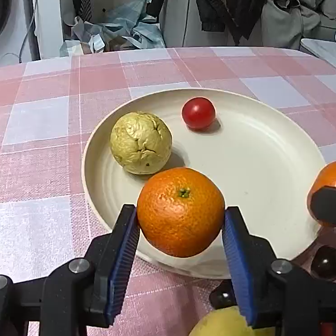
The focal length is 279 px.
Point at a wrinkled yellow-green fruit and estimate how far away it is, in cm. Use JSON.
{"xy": [141, 148], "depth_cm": 19.2}
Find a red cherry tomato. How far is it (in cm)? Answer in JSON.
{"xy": [198, 113], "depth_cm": 25.4}
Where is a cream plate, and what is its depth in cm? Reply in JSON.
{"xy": [283, 147], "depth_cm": 25.0}
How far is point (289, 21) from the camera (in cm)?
99.4
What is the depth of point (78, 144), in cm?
24.7
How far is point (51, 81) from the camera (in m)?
0.331
